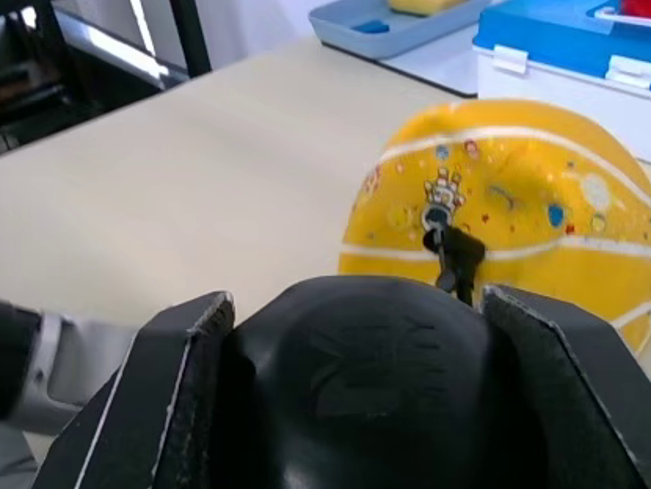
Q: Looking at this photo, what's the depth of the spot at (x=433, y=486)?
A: 7.0cm.
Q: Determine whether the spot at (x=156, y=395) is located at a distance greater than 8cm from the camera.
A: No.
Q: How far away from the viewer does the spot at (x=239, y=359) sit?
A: 8.4cm.
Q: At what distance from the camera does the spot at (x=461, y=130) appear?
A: 32.3cm.
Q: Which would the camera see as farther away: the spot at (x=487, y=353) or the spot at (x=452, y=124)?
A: The spot at (x=452, y=124).
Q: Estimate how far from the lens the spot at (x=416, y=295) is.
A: 8.8cm.
